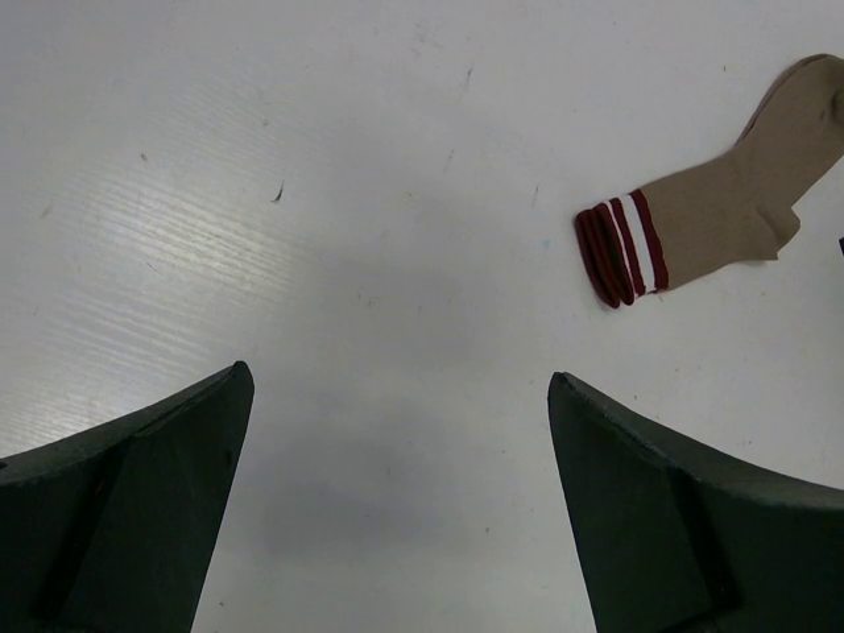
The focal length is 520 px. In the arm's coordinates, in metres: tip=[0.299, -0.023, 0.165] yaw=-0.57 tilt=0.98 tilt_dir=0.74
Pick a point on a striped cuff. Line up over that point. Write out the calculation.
Striped cuff: at (616, 234)
Spot straight below the gripper: (313, 363)
Gap right in the picture ≈ 0.196 m
Gap up in the picture ≈ 0.087 m
Picture right, in the arm's axes = (cos(yaw), sin(yaw)) = (cos(-0.57), sin(-0.57)) = (0.842, -0.540)
Picture up, in the arm's axes = (-sin(yaw), cos(yaw)) = (0.540, 0.842)
Move = gap right × picture right + gap up × picture up = 0.196 × (0.842, -0.540) + 0.087 × (0.540, 0.842) = (0.212, -0.033) m
New position = tip + move = (0.299, -0.023) + (0.212, -0.033) = (0.511, -0.056) m
Distance to move = √(0.212² + (-0.033)²) = 0.215 m
Already lined up (within 0.02 m)? 0.215 ≥ 0.02, so no
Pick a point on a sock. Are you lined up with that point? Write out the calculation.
Sock: at (710, 216)
Spot straight below the gripper: (313, 363)
Gap right in the picture ≈ 0.288 m
Gap up in the picture ≈ 0.110 m
Picture right, in the arm's axes = (cos(yaw), sin(yaw)) = (cos(-0.57), sin(-0.57)) = (0.842, -0.540)
Picture up, in the arm's axes = (-sin(yaw), cos(yaw)) = (0.540, 0.842)
Move = gap right × picture right + gap up × picture up = 0.288 × (0.842, -0.540) + 0.110 × (0.540, 0.842) = (0.302, -0.063) m
New position = tip + move = (0.299, -0.023) + (0.302, -0.063) = (0.601, -0.086) m
Distance to move = √(0.302² + (-0.063)²) = 0.309 m
Lined up (within 0.02 m)? 0.309 ≥ 0.02, so no
